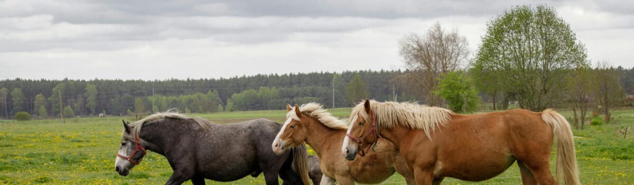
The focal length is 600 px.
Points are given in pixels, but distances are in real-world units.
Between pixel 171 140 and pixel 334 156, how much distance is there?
9.39 ft

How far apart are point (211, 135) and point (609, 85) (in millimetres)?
36207

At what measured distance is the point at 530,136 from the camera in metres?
7.83

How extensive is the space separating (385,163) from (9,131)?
40070 millimetres

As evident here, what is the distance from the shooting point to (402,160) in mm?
9219

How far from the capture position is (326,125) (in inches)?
392

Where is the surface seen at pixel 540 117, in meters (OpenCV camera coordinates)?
(2.99, 0.33, 8.02)

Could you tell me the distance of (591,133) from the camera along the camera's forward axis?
103ft

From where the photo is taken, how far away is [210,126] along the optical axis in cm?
1060

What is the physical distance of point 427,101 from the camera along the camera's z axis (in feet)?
231

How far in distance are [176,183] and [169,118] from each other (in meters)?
1.22

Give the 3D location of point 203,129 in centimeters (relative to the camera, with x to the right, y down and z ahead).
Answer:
(-198, 65, 1045)

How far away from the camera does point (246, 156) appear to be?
1025 centimetres

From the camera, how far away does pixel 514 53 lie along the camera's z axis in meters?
45.5

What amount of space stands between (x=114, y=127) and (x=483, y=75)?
31.3m

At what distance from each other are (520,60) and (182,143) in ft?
131

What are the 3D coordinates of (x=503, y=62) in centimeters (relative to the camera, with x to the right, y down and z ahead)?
(1452, -236, 4653)

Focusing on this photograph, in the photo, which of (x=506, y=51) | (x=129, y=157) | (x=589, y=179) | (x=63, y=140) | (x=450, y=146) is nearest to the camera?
(x=450, y=146)

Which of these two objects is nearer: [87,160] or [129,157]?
[129,157]

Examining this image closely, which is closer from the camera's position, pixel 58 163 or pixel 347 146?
pixel 347 146

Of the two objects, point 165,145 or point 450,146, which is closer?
point 450,146

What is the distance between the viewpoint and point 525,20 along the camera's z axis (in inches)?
1758

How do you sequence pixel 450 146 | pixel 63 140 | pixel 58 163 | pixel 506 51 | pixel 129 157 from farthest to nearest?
pixel 506 51 → pixel 63 140 → pixel 58 163 → pixel 129 157 → pixel 450 146
